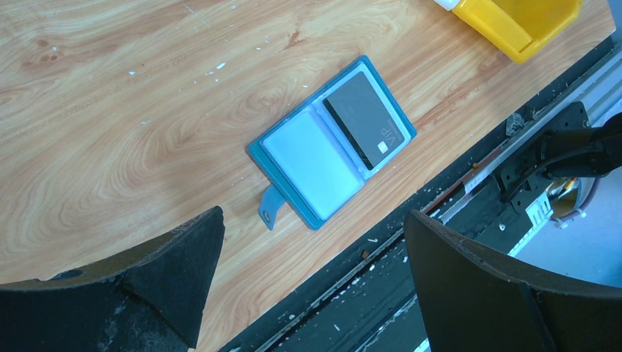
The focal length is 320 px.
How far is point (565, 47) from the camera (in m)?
0.454
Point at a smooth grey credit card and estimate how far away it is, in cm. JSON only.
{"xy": [355, 106], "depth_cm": 31.2}
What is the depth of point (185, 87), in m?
0.266
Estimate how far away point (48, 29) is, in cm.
23.0
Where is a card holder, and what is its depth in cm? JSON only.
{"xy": [318, 154], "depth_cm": 30.1}
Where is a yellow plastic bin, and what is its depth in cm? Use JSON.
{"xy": [508, 31], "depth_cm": 35.2}
